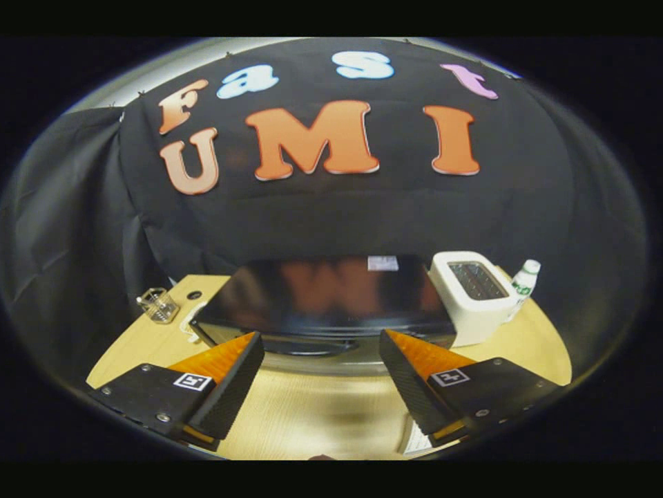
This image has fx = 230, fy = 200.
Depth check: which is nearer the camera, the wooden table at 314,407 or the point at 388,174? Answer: the wooden table at 314,407
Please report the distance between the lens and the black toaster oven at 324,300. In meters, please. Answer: 0.319 m
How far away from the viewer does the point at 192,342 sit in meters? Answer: 0.473 m
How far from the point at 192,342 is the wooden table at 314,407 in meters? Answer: 0.392 m
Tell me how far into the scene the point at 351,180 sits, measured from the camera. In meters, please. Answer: 0.569 m
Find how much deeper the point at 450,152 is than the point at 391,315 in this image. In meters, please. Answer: 0.205 m
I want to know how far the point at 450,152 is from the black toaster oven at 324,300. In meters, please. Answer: 0.519 m
